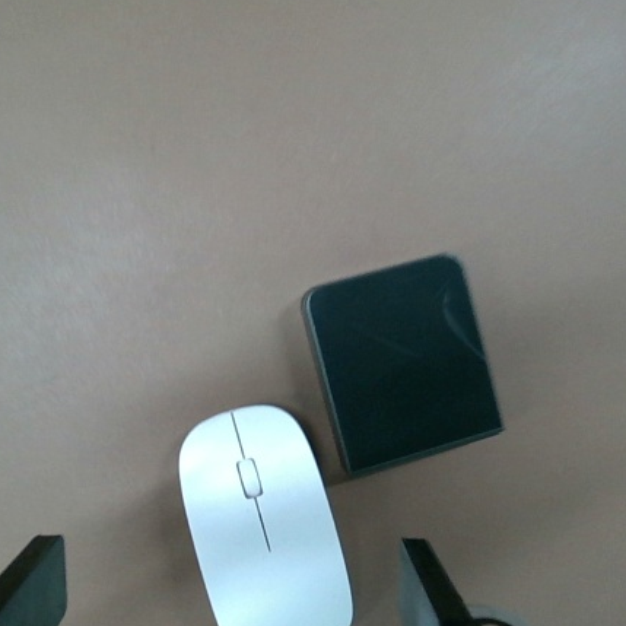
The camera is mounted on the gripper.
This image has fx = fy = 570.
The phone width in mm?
Around 72 mm, I'd say.
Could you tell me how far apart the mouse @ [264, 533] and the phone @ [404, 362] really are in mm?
They're about 91 mm apart.
